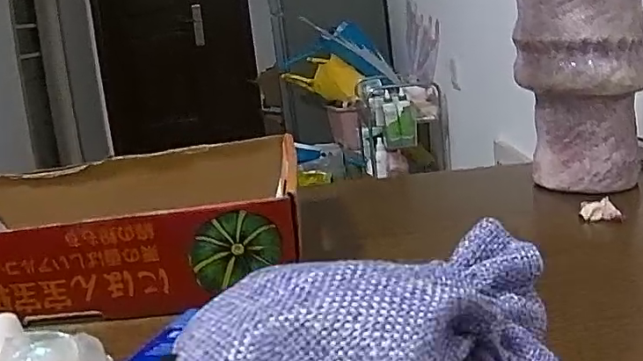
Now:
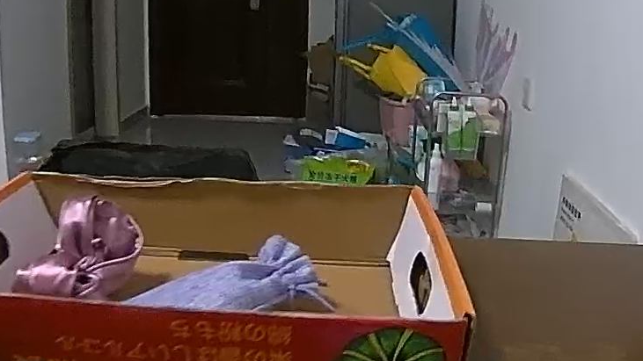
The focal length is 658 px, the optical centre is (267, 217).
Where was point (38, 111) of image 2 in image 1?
[2, 162]
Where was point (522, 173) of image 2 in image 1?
[461, 150]
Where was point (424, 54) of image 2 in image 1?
[358, 57]
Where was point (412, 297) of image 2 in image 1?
hidden
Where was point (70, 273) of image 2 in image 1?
hidden
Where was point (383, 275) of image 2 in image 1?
hidden
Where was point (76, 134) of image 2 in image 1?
hidden
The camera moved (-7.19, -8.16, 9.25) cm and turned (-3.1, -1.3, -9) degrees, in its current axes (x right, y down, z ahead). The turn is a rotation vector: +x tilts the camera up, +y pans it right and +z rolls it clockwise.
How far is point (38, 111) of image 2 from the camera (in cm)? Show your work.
Same point in image 1: (2, 162)
Lens distortion: too large to triangulate
Estimated depth ≈ 316.7 cm
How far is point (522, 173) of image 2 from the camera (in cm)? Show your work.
Same point in image 1: (461, 150)
Lens distortion: too large to triangulate
Estimated depth ≈ 181.4 cm
